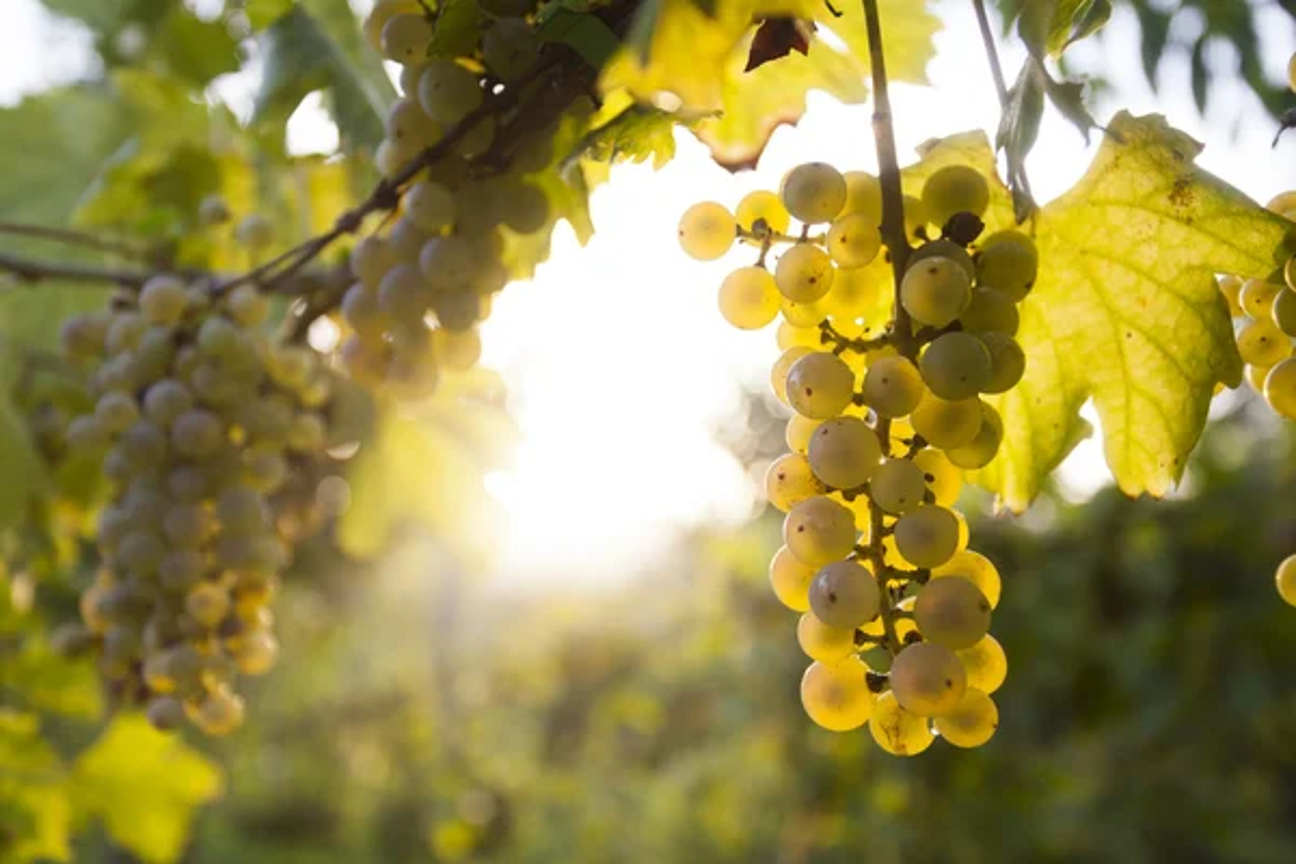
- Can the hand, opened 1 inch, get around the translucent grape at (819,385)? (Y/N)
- Y
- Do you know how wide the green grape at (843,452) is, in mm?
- About 15 millimetres
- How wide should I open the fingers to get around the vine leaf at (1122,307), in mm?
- About 98 millimetres
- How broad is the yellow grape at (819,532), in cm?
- About 1.4 centimetres
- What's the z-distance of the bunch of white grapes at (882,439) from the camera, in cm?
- About 34.3 centimetres
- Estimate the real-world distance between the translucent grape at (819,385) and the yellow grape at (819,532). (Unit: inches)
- About 1.2 inches
